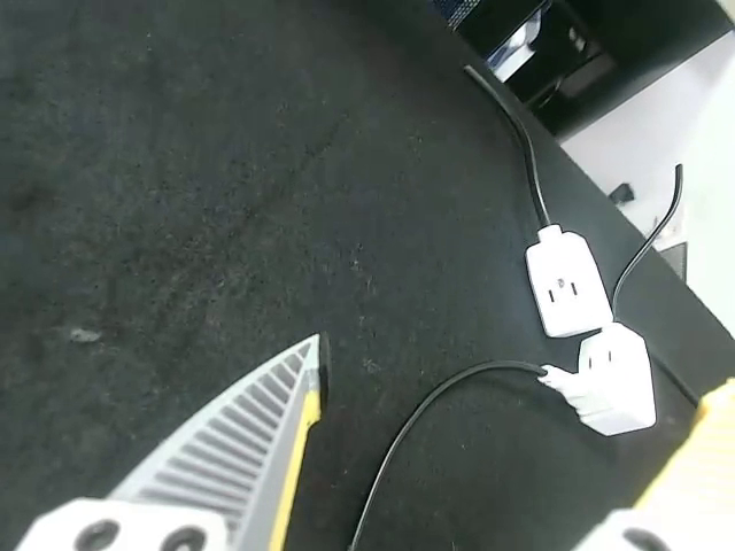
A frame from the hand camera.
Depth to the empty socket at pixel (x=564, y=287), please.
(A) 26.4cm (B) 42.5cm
A
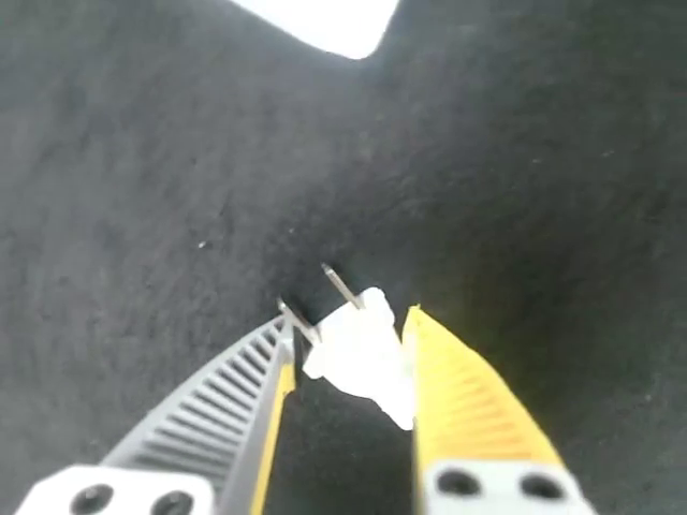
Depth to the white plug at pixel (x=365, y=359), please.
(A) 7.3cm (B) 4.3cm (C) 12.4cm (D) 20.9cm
C
